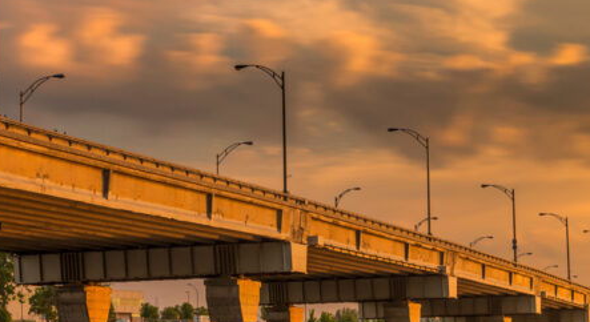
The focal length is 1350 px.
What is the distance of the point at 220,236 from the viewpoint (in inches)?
2932

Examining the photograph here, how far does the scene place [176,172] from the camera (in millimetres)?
65937

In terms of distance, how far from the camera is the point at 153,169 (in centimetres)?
6304

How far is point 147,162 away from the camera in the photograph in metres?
62.8

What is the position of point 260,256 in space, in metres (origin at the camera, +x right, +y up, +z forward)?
(-2.01, -5.51, 78.35)

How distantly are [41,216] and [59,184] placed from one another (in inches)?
309

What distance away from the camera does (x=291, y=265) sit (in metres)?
77.9

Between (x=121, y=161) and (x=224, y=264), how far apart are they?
20162 mm

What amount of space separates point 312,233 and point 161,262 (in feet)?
29.7

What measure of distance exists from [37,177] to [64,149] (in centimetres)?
219

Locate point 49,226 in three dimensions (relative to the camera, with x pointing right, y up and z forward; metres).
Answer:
(-12.26, -3.30, 67.00)

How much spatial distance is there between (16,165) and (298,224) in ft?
96.5

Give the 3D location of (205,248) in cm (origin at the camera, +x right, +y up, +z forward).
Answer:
(-524, -513, 7938)

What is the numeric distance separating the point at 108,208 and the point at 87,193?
2257 mm

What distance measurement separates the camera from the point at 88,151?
57.5m

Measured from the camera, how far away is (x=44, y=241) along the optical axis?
2981 inches

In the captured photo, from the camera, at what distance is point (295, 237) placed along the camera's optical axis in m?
78.7

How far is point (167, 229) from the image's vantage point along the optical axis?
69.2m
